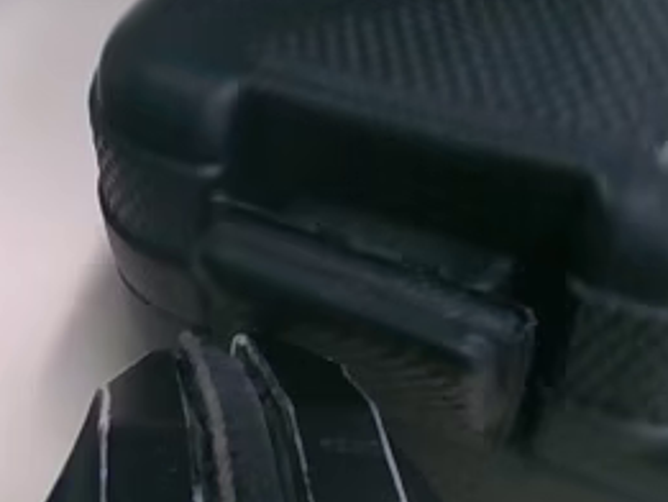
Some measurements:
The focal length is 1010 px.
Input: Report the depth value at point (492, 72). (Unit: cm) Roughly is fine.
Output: 9 centimetres
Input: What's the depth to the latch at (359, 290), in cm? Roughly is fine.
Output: 10 centimetres
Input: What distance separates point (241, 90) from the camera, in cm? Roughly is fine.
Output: 10 centimetres
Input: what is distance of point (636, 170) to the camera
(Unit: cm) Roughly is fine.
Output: 9 centimetres
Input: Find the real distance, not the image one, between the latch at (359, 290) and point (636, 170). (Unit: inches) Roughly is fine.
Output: 1 inch
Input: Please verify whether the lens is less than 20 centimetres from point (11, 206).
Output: yep
